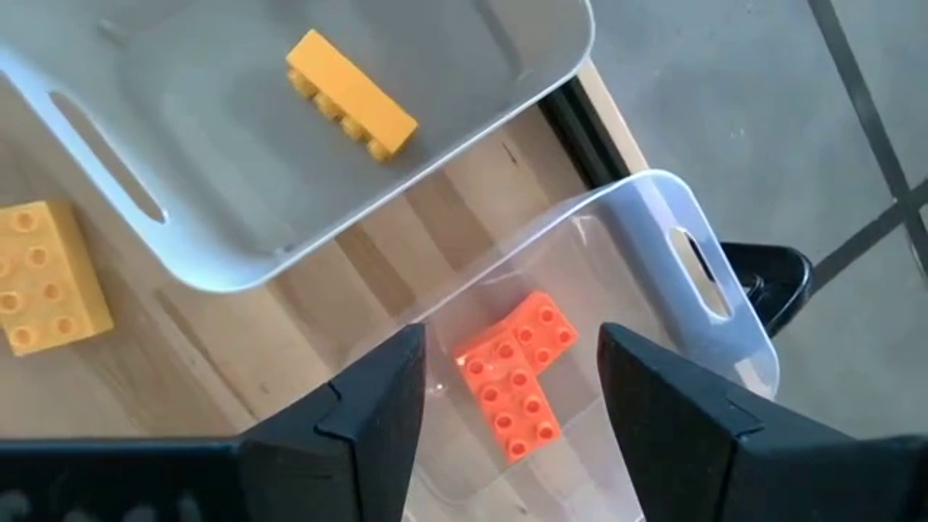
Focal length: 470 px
Operator: To decrease the gap between the small orange plastic brick at (500, 379) and the small orange block at (52, 305) by moving only the small orange plastic brick at (500, 379), do I sweep it right or left in the image?
Robot: left
Operator: A robot computes the horizontal offset from the small orange plastic brick at (500, 379) to the small orange block at (52, 305) in image pixels, with x increasing rightward. Is that offset positive or negative?
Robot: negative
